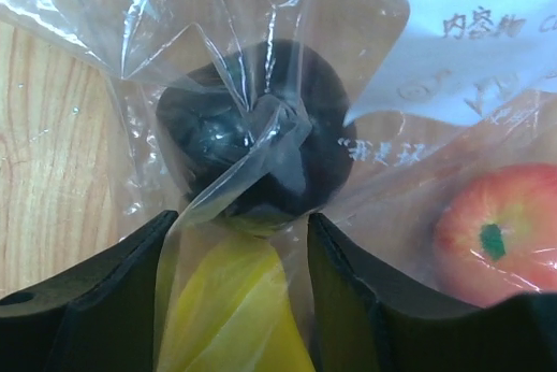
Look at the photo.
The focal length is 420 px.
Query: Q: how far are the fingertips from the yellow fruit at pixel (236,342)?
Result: roughly 40 millimetres
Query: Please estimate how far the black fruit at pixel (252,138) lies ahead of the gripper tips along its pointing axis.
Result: roughly 6 millimetres
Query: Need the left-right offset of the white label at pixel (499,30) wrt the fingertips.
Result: 57 millimetres to the right
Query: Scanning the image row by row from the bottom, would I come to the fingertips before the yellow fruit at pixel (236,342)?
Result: no
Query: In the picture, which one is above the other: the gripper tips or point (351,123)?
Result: point (351,123)
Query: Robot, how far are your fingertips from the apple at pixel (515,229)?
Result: roughly 100 millimetres
